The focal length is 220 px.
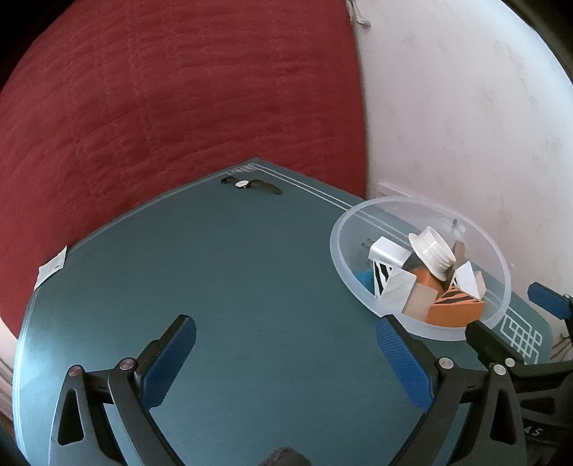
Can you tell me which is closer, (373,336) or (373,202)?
(373,336)

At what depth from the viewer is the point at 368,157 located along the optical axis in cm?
88.1

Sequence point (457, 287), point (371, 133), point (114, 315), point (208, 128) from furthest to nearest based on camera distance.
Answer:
point (371, 133), point (208, 128), point (114, 315), point (457, 287)

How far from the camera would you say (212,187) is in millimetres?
482

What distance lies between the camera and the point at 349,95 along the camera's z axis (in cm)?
66.6

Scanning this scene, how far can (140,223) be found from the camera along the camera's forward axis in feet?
1.32

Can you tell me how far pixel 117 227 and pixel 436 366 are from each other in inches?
23.27

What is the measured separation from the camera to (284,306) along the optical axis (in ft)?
0.70

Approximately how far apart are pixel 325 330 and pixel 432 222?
0.756 ft

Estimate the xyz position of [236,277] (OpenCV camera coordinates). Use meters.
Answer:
(-0.059, 0.030, 0.253)

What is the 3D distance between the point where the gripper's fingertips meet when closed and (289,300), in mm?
90

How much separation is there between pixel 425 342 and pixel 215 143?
620mm

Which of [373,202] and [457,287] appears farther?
[373,202]

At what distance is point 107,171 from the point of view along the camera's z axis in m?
0.40

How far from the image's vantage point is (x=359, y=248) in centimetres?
25.4

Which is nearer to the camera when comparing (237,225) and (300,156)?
(237,225)

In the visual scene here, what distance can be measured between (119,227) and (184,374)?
43.0cm

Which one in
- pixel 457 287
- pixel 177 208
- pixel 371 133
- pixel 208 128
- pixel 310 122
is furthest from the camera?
pixel 371 133

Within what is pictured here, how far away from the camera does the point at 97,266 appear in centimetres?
30.6

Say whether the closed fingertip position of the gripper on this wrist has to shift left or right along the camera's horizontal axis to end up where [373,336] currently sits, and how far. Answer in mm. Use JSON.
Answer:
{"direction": "right", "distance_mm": 75}

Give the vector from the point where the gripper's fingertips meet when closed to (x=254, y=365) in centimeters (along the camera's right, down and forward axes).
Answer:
(-2.8, 6.0, 3.7)

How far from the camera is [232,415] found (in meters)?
0.13

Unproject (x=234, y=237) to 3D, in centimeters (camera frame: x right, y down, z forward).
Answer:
(-7.8, -2.2, 31.7)

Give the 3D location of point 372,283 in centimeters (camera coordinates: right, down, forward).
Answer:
(8.2, 3.0, 20.1)

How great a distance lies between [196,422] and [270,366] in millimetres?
82

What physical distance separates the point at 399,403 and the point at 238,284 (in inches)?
7.92

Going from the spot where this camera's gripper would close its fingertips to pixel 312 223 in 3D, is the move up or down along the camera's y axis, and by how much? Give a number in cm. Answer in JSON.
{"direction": "up", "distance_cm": 7.6}
